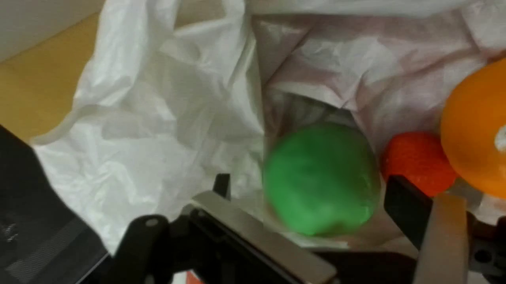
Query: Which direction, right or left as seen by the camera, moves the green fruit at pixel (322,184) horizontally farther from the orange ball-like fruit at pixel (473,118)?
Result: left
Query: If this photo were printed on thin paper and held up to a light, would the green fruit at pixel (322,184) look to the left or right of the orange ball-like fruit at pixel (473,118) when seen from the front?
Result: left
